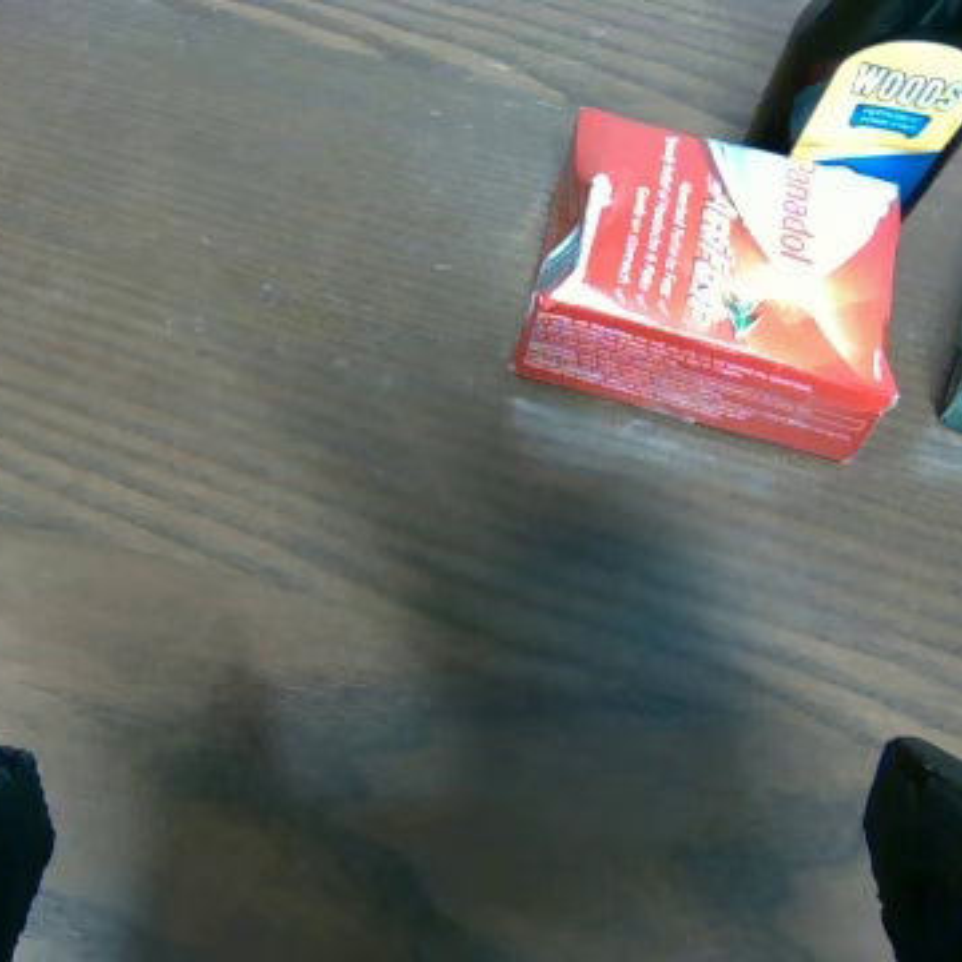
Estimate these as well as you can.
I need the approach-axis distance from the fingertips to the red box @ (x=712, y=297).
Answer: Counting only the direction the gripper points, the red box @ (x=712, y=297) is ahead of the jaw tips by 12.7 cm.
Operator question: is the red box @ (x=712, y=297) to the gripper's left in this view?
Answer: Nope.
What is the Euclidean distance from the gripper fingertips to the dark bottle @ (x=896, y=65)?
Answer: The straight-line distance between the gripper tips and the dark bottle @ (x=896, y=65) is 20.1 cm.
